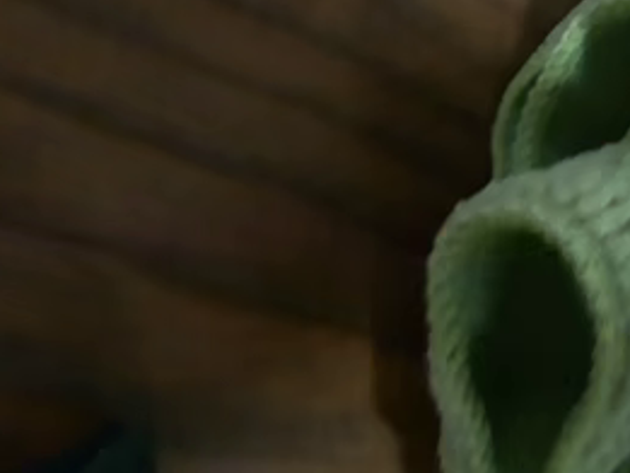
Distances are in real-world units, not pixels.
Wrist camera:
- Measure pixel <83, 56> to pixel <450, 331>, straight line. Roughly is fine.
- 2 inches.
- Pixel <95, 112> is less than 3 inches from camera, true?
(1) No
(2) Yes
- 1
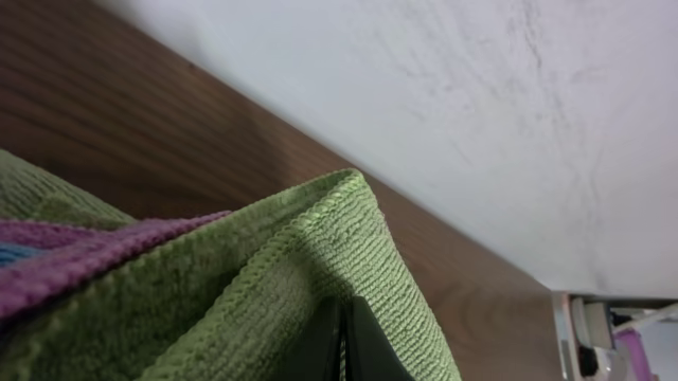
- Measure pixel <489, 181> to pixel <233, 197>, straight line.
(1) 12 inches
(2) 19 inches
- 1
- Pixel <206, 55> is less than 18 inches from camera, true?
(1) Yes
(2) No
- 1
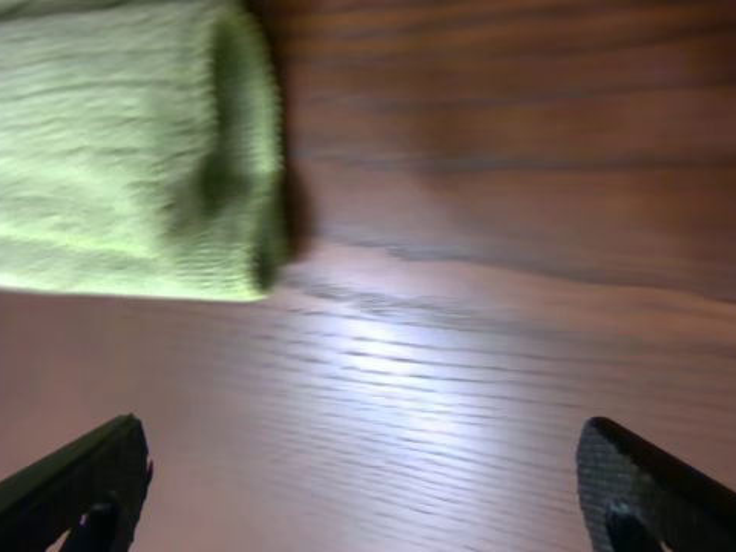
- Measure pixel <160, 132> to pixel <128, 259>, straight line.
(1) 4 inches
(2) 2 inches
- 2
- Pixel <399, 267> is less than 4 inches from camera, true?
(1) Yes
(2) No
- 2
